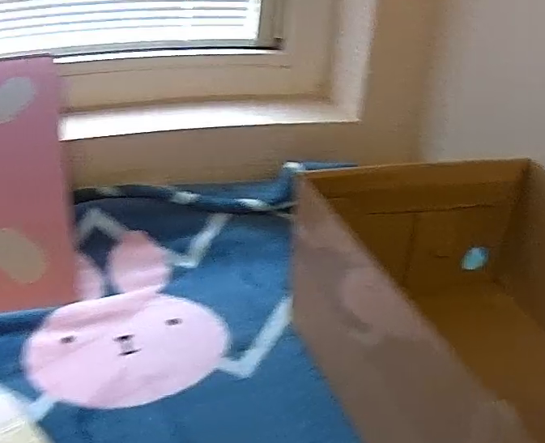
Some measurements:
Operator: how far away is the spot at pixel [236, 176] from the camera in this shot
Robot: 63.6 centimetres
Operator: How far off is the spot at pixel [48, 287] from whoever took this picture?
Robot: 48.2 centimetres
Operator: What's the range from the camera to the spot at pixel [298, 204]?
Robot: 42.9 centimetres
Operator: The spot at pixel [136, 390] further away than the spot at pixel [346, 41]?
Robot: no
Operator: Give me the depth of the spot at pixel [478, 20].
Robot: 57.7 centimetres
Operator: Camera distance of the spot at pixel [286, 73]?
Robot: 70.5 centimetres
